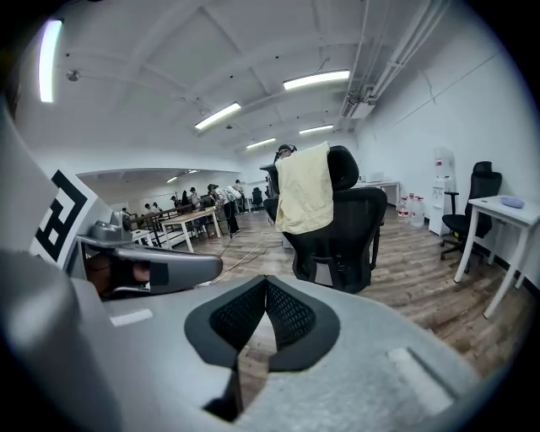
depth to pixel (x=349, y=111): 2.6 metres
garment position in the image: (x=305, y=187)
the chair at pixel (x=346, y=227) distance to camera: 0.4 metres
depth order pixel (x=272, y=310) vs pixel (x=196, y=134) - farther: Pixel (x=196, y=134)
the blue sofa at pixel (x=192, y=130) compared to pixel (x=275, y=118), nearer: Not in view
